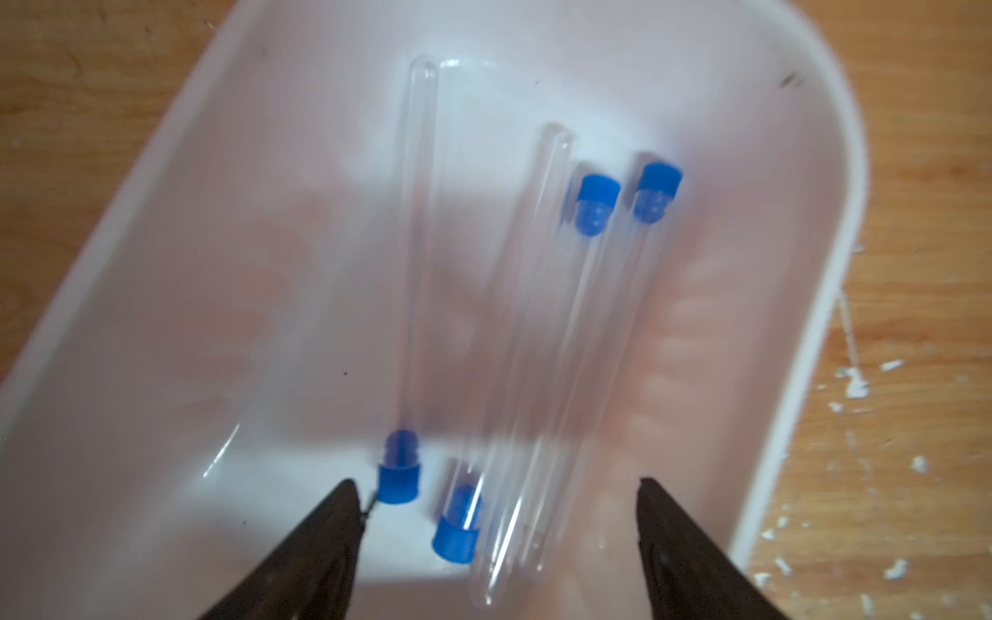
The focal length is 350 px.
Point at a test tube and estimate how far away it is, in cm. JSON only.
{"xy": [401, 461], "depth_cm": 13.5}
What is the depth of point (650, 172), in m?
0.148
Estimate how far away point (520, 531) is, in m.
0.138
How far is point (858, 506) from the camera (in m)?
0.157
